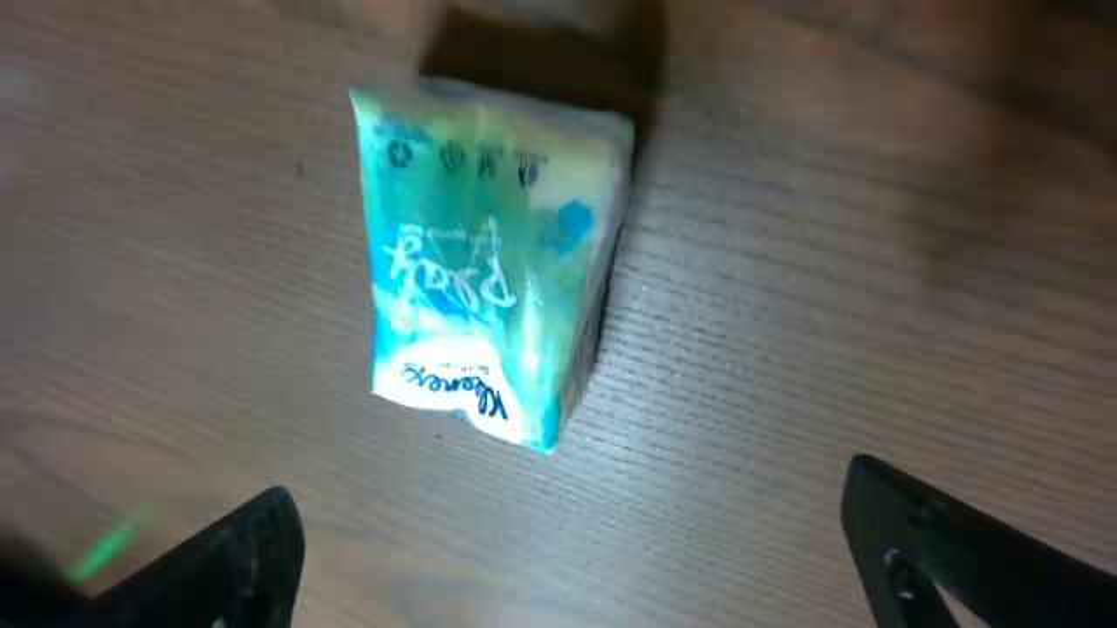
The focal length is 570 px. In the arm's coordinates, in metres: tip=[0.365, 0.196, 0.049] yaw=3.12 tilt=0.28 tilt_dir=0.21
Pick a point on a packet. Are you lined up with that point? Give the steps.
Packet: at (494, 166)
Spot straight below the gripper: (616, 342)
Error right in the image ≈ -0.018 m
Error up in the image ≈ 0.052 m
Image right, in the arm's axes = (cos(yaw), sin(yaw)) = (cos(3.12), sin(3.12)) = (-1.000, 0.022)
Image up, in the arm's axes = (-sin(yaw), cos(yaw)) = (-0.022, -1.000)
Move = error right · image right + error up · image up = -0.018 · (-1.000, 0.022) + 0.052 · (-0.022, -1.000) = (0.017, -0.052) m
Target = tip + move = (0.365, 0.196) + (0.017, -0.052) = (0.382, 0.144) m
Length of the move = √(0.017² + (-0.052)²) = 0.055 m
Lined up (within 0.02 m)? 0.055 ≥ 0.02, so no
